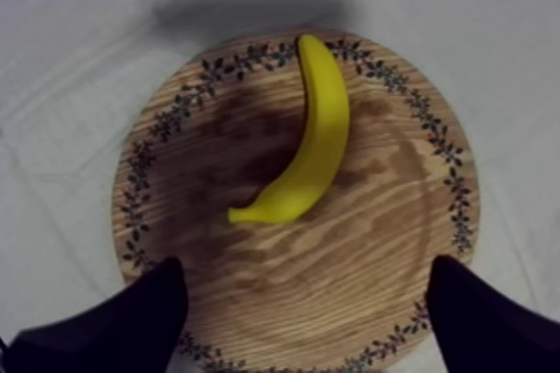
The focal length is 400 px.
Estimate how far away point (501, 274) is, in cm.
36.3
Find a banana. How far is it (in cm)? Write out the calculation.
Pixel: (291, 194)
Edge pixels: (269, 222), (335, 61)
Size in the image = sqrt((335 - 269)^2 + (222 - 61)^2) = 174 px
Real size: about 12.4 cm
Depth = focal length * real size / size in the image = 400 * 12.4 / 174 = 28.5 cm
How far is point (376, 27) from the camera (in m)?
0.310
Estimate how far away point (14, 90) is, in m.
0.250
